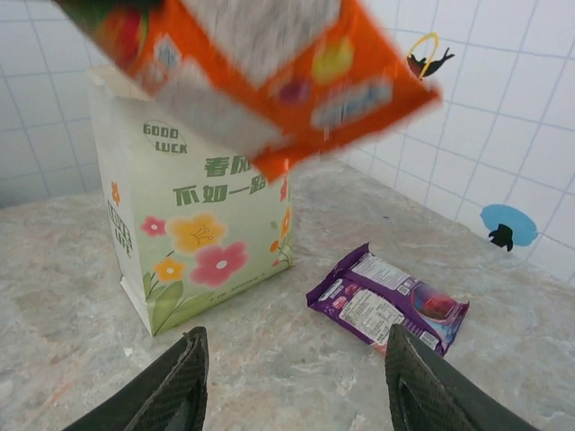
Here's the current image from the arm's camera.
**Would taping a card over the left half of the image leave the paper bag at (200, 224) mostly uncovered?**
No

**Should someone who says the multicoloured packet at (366, 295) appears left of the gripper in the wrist camera view be corrected?**
Yes

